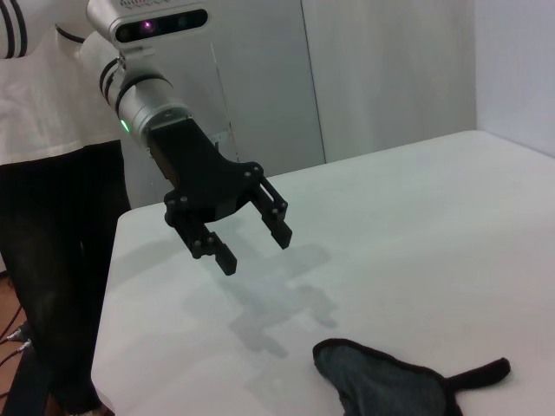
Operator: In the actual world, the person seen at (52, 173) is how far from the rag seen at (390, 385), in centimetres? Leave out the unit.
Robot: 96.9
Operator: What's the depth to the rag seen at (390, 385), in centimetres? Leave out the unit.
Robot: 37.4
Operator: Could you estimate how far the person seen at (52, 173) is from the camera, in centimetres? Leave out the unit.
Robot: 113.1
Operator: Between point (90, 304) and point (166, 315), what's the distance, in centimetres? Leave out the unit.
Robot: 90.0
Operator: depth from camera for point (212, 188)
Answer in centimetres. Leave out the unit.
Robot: 44.0
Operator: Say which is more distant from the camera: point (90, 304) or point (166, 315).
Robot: point (90, 304)
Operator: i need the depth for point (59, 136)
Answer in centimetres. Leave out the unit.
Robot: 103.5
